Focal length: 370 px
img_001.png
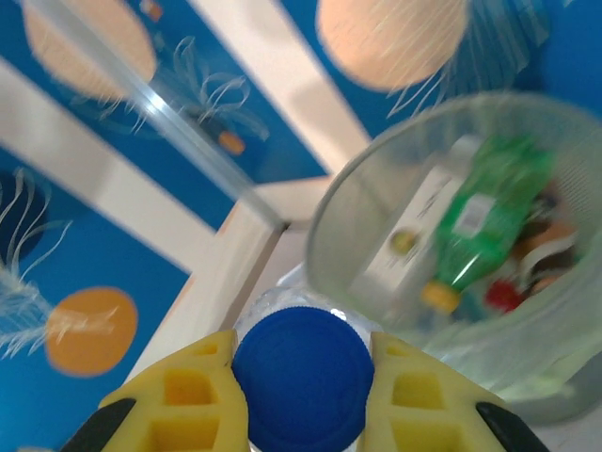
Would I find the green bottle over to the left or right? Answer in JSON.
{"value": "right"}
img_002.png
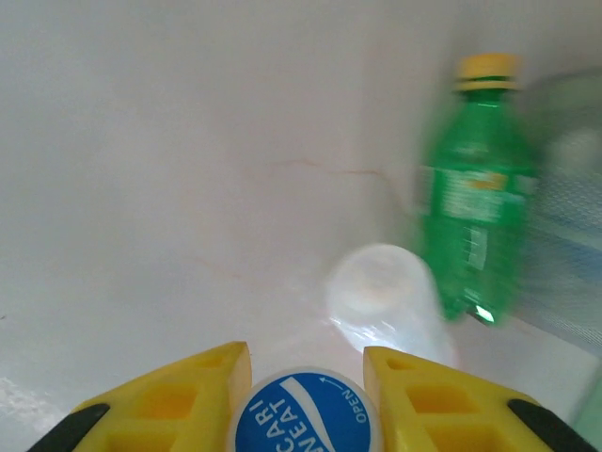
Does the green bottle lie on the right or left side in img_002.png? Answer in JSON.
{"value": "right"}
